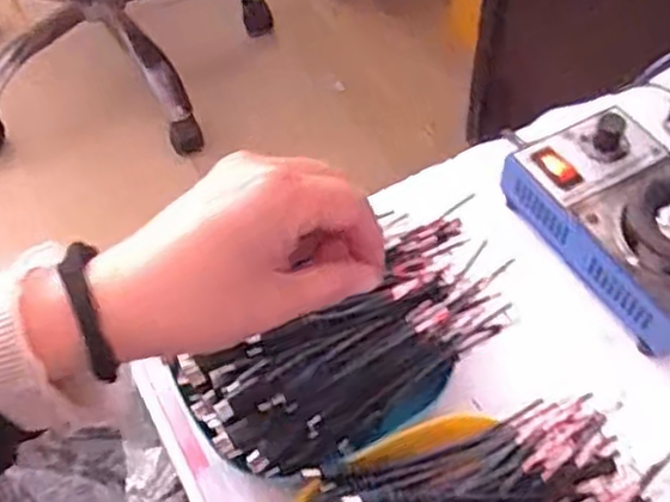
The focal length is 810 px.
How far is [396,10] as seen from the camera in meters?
1.420

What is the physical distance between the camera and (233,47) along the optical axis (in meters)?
1.416

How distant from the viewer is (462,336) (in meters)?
0.426

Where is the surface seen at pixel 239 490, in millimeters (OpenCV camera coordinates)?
(-49, 125, 423)

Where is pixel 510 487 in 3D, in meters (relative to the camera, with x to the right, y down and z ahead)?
(0.080, 0.108, 0.367)

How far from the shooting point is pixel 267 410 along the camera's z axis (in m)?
0.400

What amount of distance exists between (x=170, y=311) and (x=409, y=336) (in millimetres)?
152

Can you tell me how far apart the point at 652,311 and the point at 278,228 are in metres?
0.237

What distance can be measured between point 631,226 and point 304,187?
0.727 ft

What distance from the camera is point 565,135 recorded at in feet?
1.675

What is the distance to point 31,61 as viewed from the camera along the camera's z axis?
1.264 m

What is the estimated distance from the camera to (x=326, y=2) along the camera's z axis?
1.436 m

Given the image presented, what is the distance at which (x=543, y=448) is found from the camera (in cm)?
37.5

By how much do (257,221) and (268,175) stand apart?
0.022 meters

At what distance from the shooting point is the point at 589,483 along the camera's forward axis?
1.237ft

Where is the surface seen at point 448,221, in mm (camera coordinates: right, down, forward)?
(65, -16, 464)
